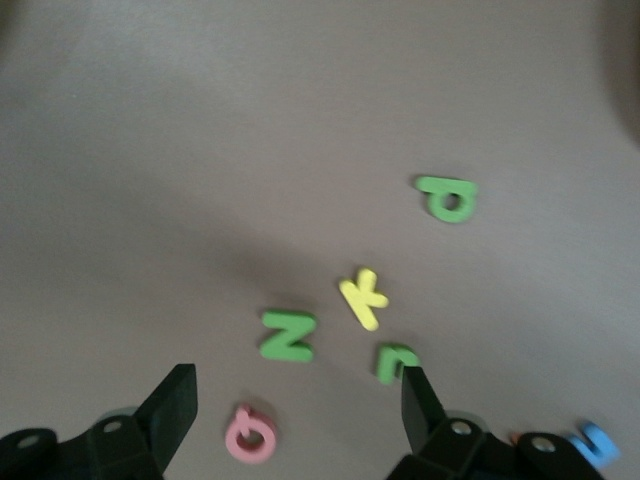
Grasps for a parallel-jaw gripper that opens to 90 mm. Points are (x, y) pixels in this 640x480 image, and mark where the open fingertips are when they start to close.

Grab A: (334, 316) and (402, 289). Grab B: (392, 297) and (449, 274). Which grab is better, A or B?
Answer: A

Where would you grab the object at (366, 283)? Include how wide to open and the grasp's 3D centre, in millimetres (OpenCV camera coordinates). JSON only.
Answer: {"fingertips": [[335, 314], [397, 278]], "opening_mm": 43, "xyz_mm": [26, 32, 234]}

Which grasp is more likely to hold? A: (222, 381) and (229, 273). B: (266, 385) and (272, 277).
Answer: B

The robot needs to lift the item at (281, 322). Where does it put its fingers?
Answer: [[279, 384], [281, 279]]

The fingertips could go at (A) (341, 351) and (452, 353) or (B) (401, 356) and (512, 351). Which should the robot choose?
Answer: A

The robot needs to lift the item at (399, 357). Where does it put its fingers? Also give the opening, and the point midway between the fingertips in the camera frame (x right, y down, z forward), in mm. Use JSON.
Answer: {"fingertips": [[346, 371], [442, 339]], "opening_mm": 63, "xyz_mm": [44, 69, 241]}

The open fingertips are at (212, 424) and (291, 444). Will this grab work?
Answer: Yes

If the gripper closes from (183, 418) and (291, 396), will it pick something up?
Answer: No

